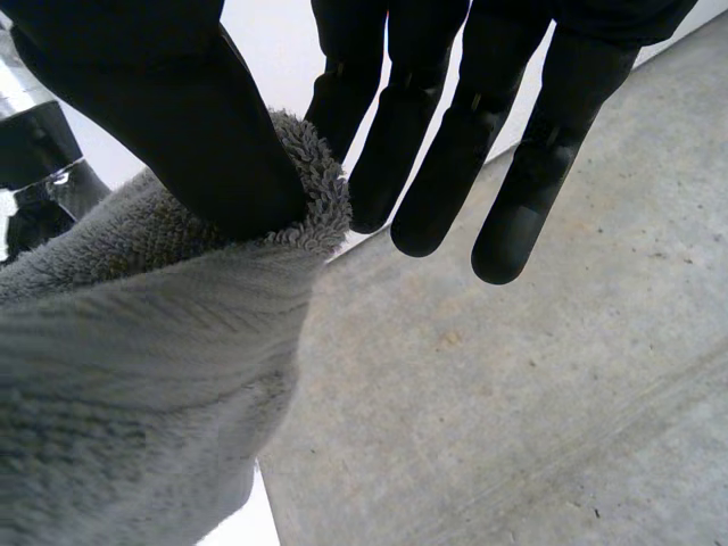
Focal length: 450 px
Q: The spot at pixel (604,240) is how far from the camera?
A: about 79.0 cm
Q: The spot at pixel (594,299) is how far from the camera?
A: about 73.6 cm
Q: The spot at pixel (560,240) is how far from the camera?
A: about 82.4 cm
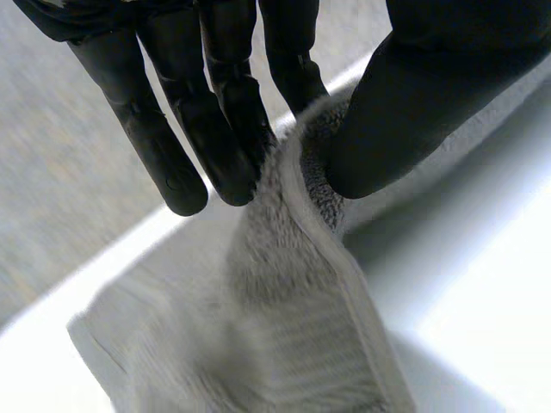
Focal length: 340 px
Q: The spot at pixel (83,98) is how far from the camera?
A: about 55.8 cm
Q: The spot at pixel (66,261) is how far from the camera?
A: about 57.8 cm
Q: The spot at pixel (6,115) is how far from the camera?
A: about 51.2 cm
